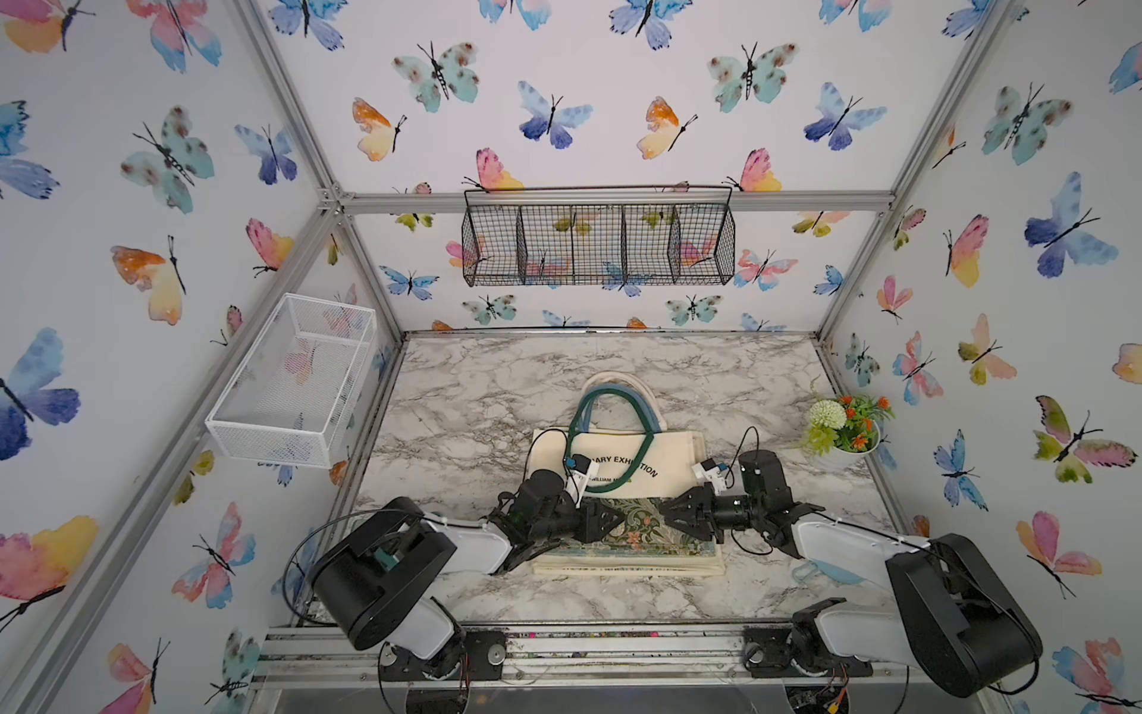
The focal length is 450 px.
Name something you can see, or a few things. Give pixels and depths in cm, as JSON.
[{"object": "blue handled canvas tote bag", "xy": [588, 411], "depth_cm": 103.6}]
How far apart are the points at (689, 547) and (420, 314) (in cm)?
90.2
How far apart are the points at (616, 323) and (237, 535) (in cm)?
94.8
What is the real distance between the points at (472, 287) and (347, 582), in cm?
65.4
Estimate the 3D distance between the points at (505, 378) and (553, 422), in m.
0.186
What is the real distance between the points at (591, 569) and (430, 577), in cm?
43.7
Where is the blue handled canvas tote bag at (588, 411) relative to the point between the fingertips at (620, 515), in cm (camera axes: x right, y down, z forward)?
-6.0, -18.2, 19.0
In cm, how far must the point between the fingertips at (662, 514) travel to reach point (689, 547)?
7.2
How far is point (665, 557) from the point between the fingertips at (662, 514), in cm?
8.8
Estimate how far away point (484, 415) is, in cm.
107.3
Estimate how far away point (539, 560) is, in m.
0.840
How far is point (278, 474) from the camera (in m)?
0.822
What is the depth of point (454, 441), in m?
1.024
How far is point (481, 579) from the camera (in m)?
0.838
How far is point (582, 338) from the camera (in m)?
1.241
